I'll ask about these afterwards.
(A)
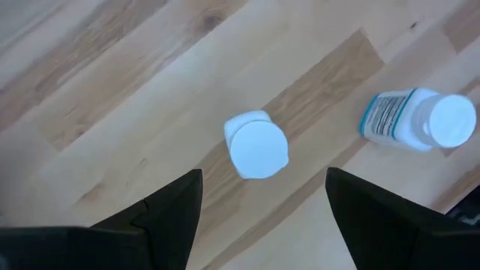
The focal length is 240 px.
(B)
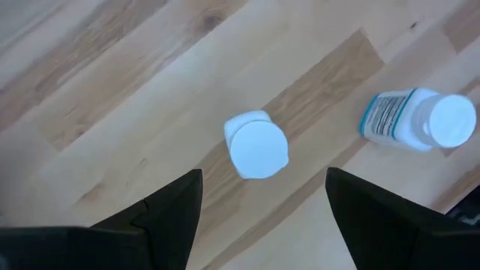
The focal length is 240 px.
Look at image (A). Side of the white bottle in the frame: right.
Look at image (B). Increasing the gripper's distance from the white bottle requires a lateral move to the left.
